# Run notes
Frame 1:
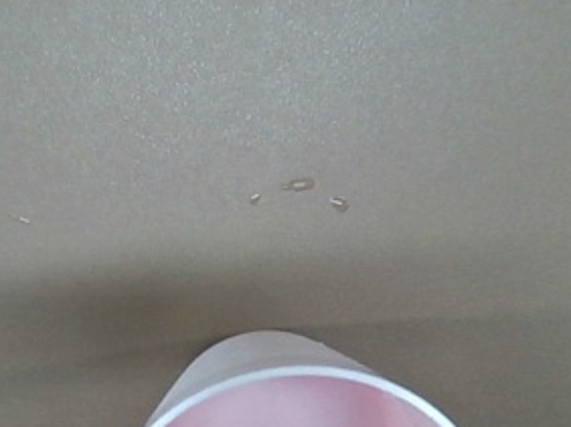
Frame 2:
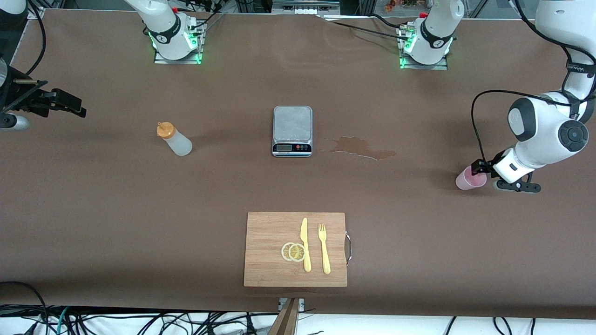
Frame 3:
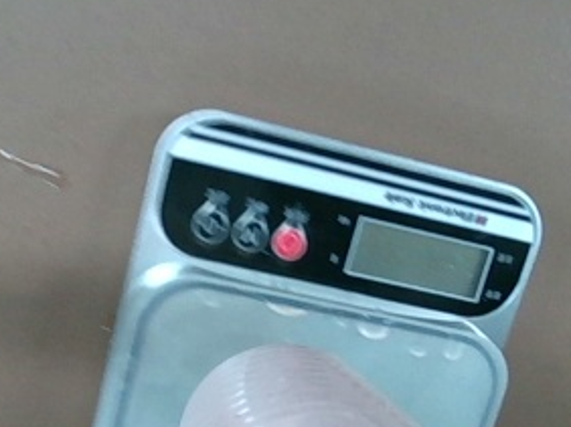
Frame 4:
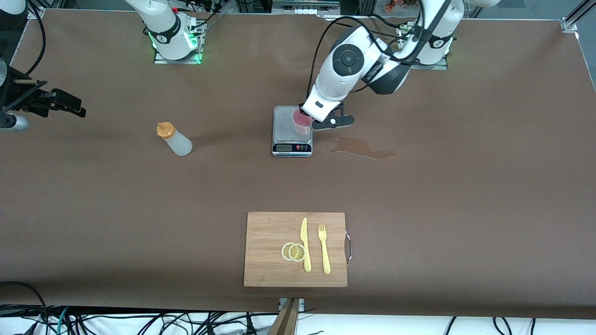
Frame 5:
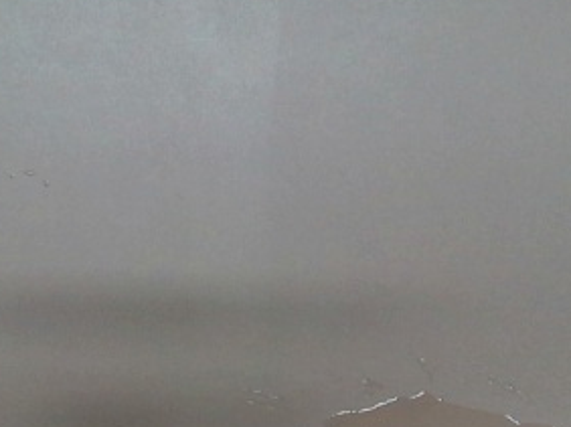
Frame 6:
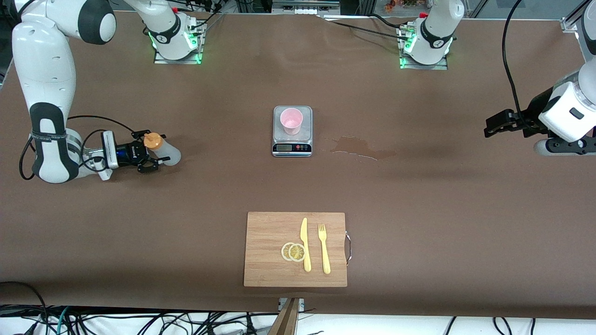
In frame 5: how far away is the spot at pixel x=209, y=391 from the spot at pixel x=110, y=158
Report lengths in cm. 18.1 cm
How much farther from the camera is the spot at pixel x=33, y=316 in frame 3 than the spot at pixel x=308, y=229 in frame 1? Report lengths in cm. 6.7 cm
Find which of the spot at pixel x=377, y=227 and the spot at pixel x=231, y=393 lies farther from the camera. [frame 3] The spot at pixel x=377, y=227
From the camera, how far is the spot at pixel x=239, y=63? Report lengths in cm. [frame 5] 54.5 cm
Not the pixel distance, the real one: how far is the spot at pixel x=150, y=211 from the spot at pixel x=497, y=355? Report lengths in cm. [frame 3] 13.9 cm
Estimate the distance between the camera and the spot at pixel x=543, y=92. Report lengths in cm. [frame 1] 22.5 cm
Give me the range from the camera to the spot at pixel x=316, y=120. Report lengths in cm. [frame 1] 21.9 cm
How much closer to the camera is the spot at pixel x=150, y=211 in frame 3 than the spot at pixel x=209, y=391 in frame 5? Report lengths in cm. 28.9 cm
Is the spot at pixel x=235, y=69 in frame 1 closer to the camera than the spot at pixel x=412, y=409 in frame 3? Yes
